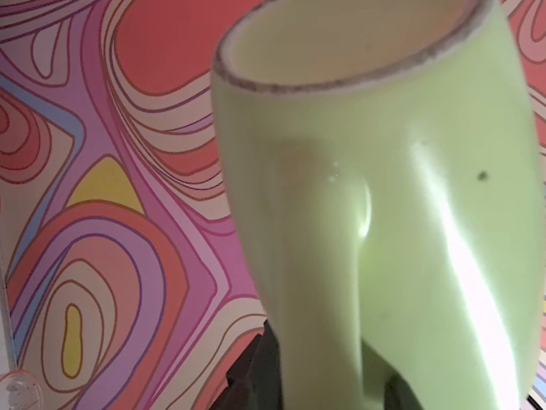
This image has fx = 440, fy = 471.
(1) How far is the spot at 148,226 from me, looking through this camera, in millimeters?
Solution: 648 millimeters from the camera.
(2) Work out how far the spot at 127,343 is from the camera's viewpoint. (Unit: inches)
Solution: Close to 26.0 inches.
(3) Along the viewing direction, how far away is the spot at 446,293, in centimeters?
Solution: It's about 8.2 centimeters away.
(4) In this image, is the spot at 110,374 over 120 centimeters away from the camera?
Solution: No.
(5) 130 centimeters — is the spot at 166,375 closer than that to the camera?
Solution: Yes.
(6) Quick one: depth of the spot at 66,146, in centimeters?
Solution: 66.8 centimeters from the camera.
